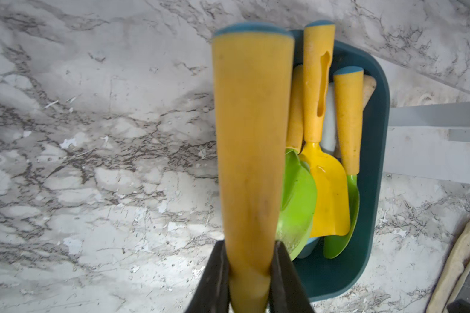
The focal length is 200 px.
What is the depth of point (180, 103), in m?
0.214
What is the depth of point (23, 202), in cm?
17.5
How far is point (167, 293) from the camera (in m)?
0.219
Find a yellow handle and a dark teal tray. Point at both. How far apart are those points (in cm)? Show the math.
Yellow handle: pixel (318, 32), depth ~ 16.6 cm
Dark teal tray: pixel (328, 277), depth ~ 22.5 cm
Difference across the image ~ 23.1 cm
Depth difference = 22.5 - 16.6 = 5.9 cm
Distance = sqrt(difference across the image**2 + depth difference**2) = sqrt(23.1**2 + 5.9**2) = 23.8 cm
